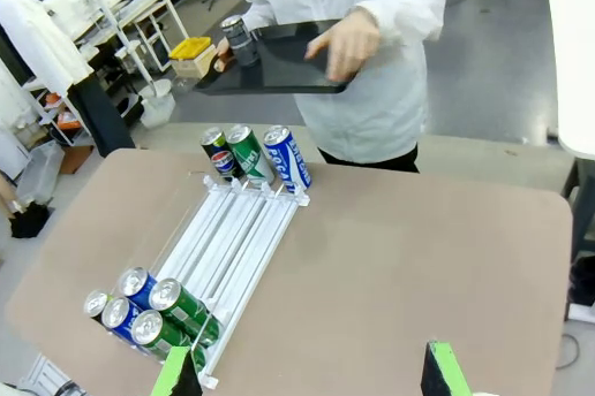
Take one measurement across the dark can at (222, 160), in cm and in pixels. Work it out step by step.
True size ≈ 11.0 cm
Edge pixels: (207, 129), (231, 178)
Size in the image = √((231 − 207)² + (178 − 129)²) = 55 px
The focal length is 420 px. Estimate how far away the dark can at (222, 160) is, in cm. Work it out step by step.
Distance = focal length × true size ÷ size in the image = 420 × 11.0 ÷ 55 = 84.0 cm
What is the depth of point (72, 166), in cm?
290.4
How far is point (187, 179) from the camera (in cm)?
92.4
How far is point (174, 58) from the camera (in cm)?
310.6
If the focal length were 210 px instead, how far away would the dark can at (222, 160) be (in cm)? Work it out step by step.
Distance = focal length × true size ÷ size in the image = 210 × 11.0 ÷ 55 = 42.0 cm
